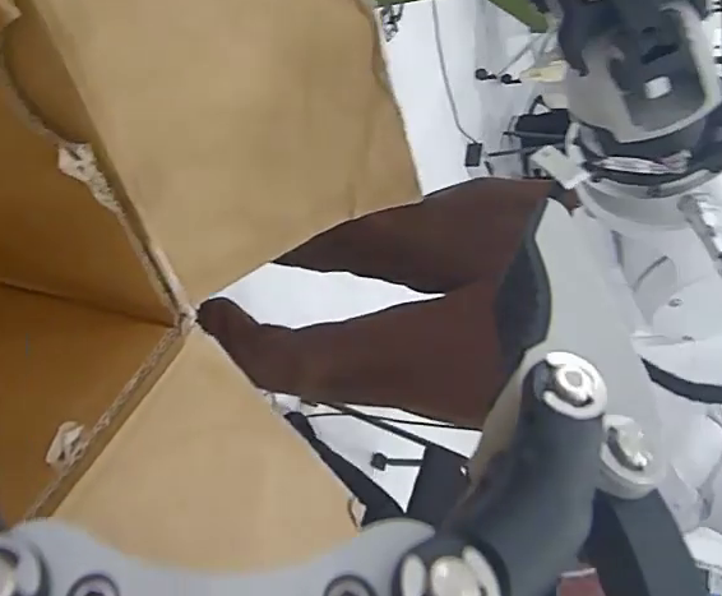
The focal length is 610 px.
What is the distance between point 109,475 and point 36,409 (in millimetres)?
45

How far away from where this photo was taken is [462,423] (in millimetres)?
1017

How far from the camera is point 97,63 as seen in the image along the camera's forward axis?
0.612 feet

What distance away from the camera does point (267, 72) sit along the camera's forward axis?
0.229 metres

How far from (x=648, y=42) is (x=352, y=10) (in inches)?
4.16

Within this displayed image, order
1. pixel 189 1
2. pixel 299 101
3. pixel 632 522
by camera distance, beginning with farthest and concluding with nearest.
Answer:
1. pixel 299 101
2. pixel 189 1
3. pixel 632 522

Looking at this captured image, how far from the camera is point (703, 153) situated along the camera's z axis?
28.1 cm

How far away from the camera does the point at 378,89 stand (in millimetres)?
257

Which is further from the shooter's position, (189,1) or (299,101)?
(299,101)

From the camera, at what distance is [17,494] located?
0.685 ft

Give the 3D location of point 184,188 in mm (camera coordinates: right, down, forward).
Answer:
(-68, -42, 231)

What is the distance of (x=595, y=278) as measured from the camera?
11.5cm

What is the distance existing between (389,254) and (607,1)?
931 mm

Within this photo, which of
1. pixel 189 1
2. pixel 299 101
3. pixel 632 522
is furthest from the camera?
pixel 299 101

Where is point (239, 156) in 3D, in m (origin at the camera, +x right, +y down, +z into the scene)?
(-0.048, -0.057, 0.241)

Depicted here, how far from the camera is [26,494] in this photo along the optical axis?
208 mm

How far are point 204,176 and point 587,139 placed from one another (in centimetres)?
17.3

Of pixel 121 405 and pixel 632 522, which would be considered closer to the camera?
pixel 632 522

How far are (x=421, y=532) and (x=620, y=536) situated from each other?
35 mm

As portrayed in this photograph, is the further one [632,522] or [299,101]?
[299,101]

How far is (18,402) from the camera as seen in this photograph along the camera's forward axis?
240mm

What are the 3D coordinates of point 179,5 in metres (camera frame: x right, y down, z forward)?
(-0.062, -0.103, 0.197)

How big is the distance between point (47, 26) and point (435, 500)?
1639 mm
